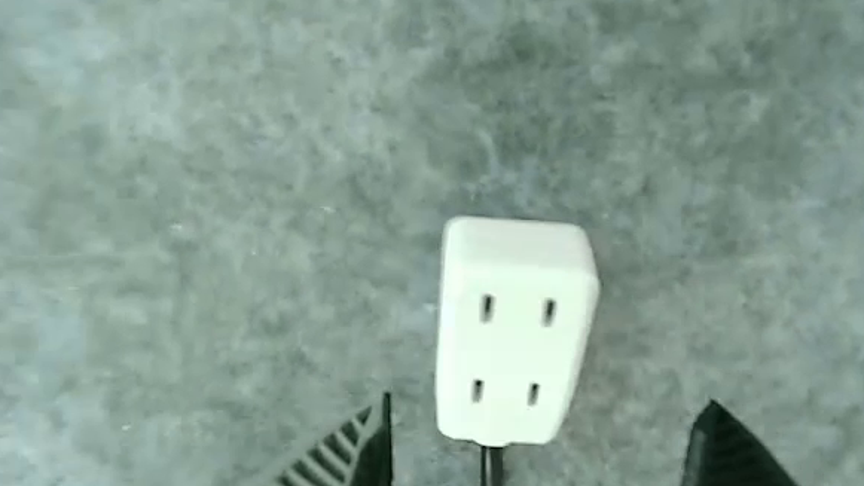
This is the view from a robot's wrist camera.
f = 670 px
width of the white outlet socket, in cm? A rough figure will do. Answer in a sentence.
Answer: From the image, the width of the white outlet socket is estimated at 3 cm.
